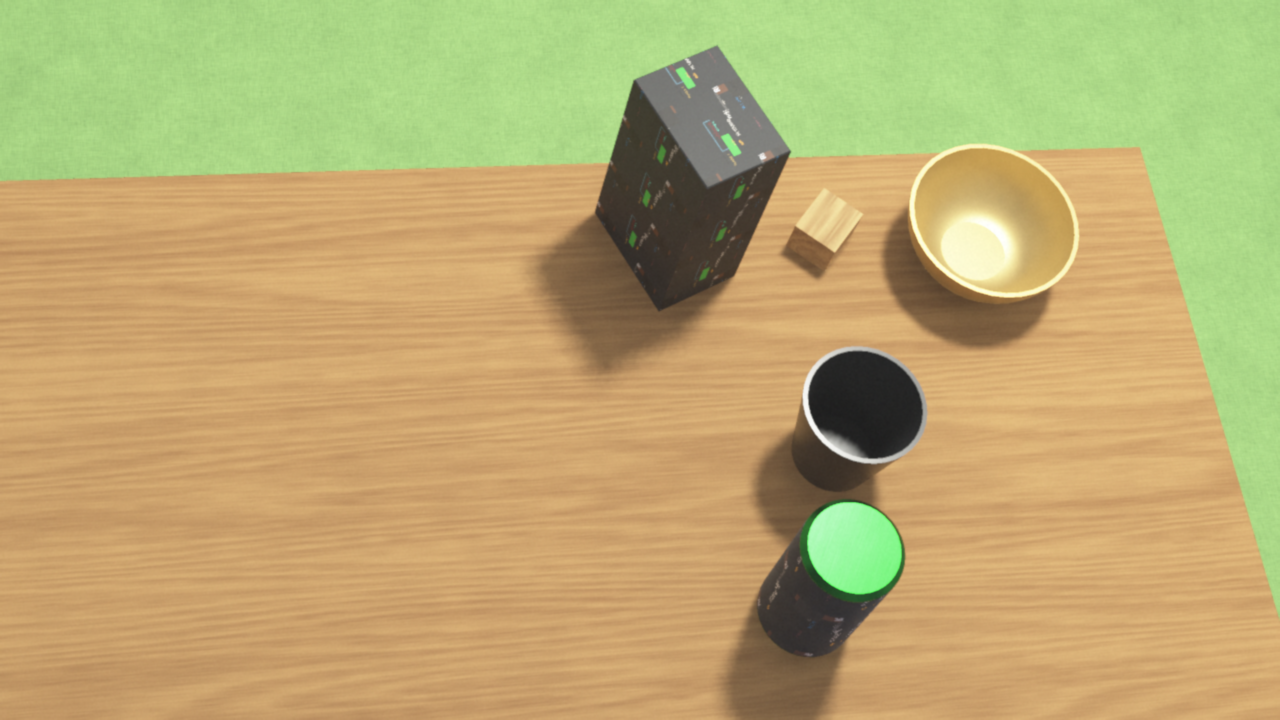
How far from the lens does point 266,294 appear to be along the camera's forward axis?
1.25m

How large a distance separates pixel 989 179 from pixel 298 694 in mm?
625

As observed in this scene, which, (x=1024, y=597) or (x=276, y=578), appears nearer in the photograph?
(x=276, y=578)

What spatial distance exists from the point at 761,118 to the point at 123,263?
441mm

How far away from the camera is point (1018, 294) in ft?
4.24

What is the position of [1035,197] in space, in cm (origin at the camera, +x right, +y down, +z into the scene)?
(29.2, -12.0, 135.6)

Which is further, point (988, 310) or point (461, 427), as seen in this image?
point (988, 310)

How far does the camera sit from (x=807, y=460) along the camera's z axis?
122.8 centimetres

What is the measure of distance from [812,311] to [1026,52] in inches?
50.07

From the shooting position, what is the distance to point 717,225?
120.9 centimetres

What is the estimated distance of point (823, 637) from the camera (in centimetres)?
115.8

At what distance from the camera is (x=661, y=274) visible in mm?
1261

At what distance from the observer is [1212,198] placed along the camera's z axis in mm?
2410

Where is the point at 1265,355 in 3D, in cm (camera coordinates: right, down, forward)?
(79.0, -0.6, 231.6)

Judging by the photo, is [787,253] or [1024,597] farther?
[787,253]

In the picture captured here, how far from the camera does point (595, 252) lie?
1.31m

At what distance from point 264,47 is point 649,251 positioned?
3.758 feet

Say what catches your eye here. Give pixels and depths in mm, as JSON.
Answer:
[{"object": "can", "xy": [830, 577], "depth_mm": 1095}, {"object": "block", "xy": [824, 229], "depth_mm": 1313}]
